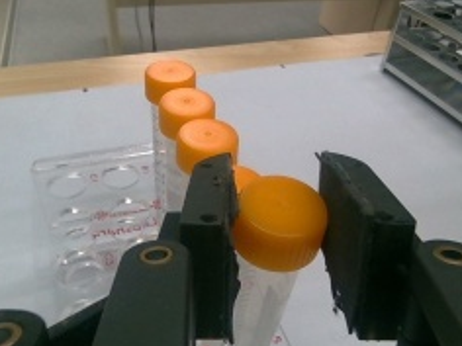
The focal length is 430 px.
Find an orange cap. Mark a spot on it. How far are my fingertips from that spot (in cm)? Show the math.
Where the fingertips would meet: at (270, 191), depth ≈ 11.2 cm
Orange cap: at (188, 104), depth ≈ 15.4 cm
Forward = object depth − fingertip depth = 15.4 − 11.2 = 4.2 cm
Right of the fingertips ≈ -2.6 cm
Down from the fingertips ≈ -3.1 cm
Total distance = √(forward² + right² + down²) = √(4.2² + (-2.6)² + (-3.1)²) = 5.8 cm
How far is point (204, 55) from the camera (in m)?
0.499
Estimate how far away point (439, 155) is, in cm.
34.8
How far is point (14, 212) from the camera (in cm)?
27.0
